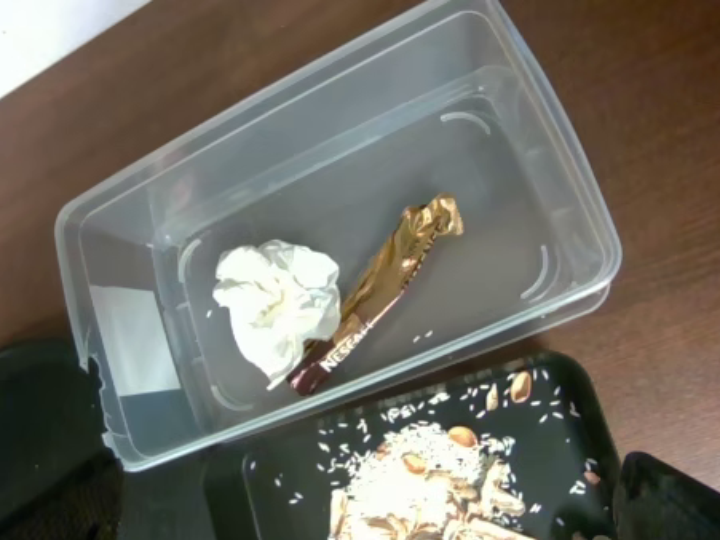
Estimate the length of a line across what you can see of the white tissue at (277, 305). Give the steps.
Physical size ≈ 8.1 cm
Opposite edges: (232, 329), (337, 276)
Size in the image = sqrt((337 - 232)^2 + (329 - 276)^2) = 118 px
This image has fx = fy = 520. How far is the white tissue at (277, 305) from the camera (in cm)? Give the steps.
Depth = focal length * physical size / size in the image = 520 * 8.1 / 118 = 35.7 cm
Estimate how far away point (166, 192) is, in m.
0.372
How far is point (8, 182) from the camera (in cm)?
51.3
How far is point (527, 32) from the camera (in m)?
0.379
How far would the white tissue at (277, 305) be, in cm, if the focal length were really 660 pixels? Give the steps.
Depth = focal length * physical size / size in the image = 660 * 8.1 / 118 = 45.3 cm
